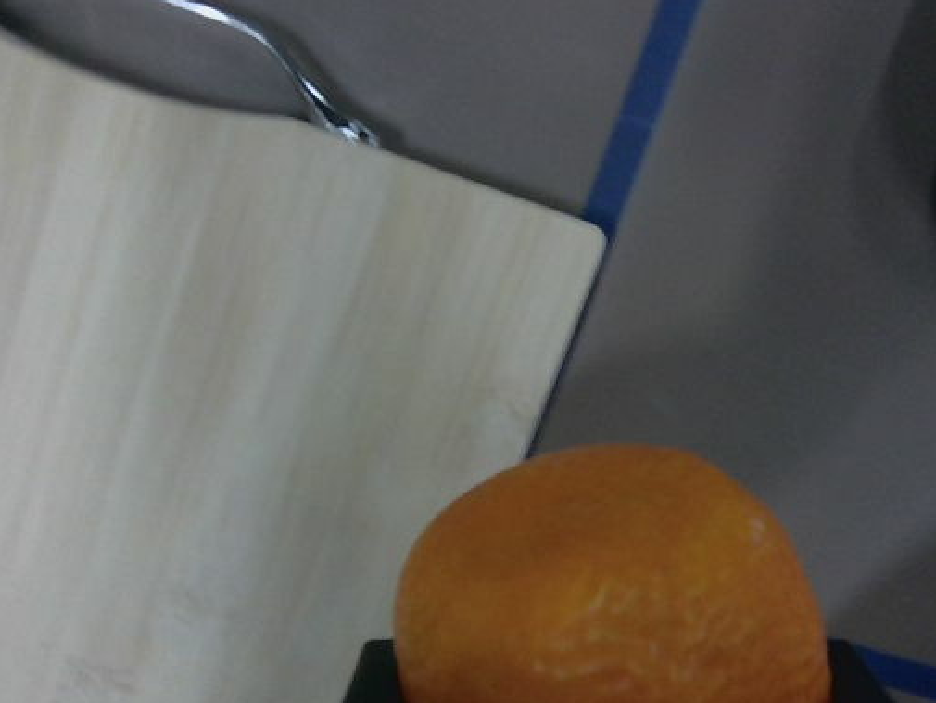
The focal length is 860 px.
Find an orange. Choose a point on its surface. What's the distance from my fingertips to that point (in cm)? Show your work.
Where the fingertips would meet: pixel (601, 681), depth: about 16.0 cm
Orange: pixel (610, 642), depth: about 11.9 cm
Forward = object depth - fingertip depth = 11.9 - 16.0 = -4.1 cm
Right of the fingertips: about -0.2 cm
Down from the fingertips: about -2.0 cm
Total distance = sqrt(forward^2 + right^2 + down^2) = sqrt((-4.1)^2 + (-0.2)^2 + (-2.0)^2) = 4.6 cm
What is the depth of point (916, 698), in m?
0.245
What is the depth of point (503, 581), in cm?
12.7
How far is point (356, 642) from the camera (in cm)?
22.4
